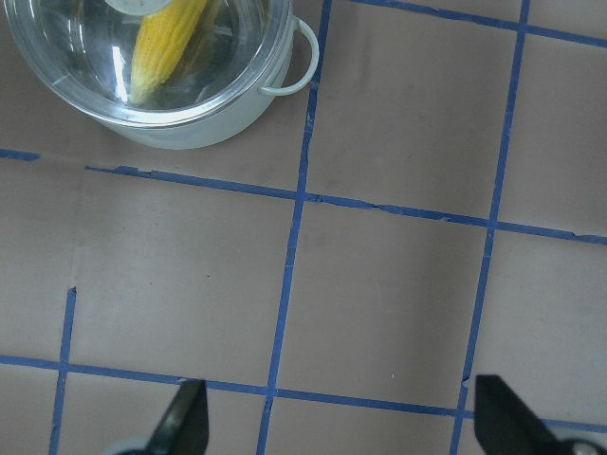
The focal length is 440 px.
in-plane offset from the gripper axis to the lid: 6.4 inches left; 7.2 inches up
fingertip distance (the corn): 14.8 inches
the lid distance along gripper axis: 11.0 inches
